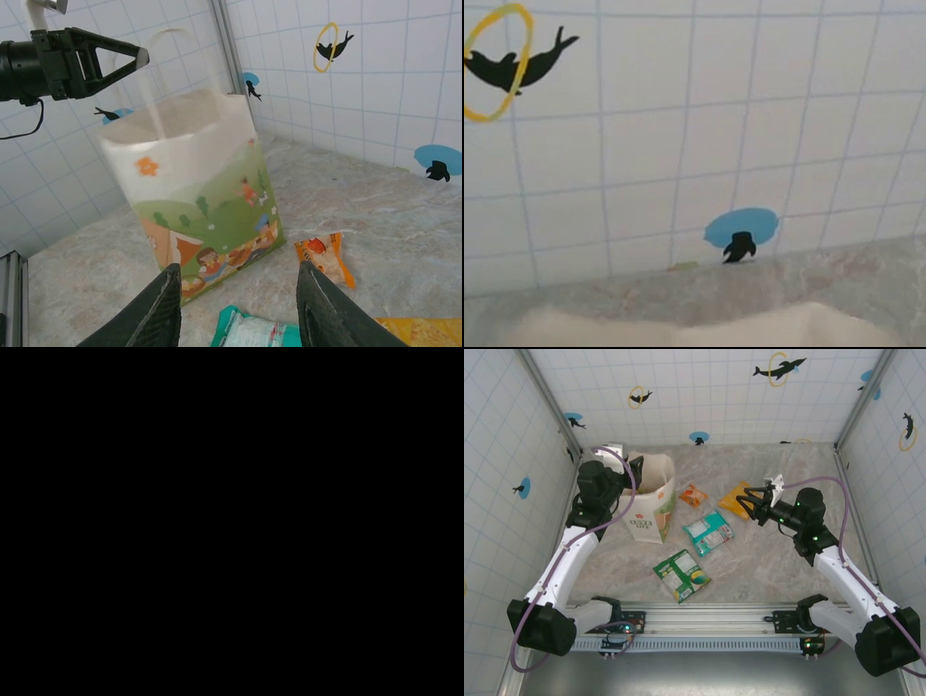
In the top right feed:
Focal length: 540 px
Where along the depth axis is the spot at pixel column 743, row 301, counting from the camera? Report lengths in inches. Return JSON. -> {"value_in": 22.3}
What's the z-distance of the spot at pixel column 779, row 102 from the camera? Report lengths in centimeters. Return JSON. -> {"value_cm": 54.3}
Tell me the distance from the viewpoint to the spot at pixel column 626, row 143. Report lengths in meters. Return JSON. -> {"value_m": 0.525}
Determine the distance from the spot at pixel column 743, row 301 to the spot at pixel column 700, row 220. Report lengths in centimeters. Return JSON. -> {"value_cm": 10.1}
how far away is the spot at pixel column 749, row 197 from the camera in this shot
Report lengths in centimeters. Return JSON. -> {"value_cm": 60.2}
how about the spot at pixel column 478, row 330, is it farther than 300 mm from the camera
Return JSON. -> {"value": true}
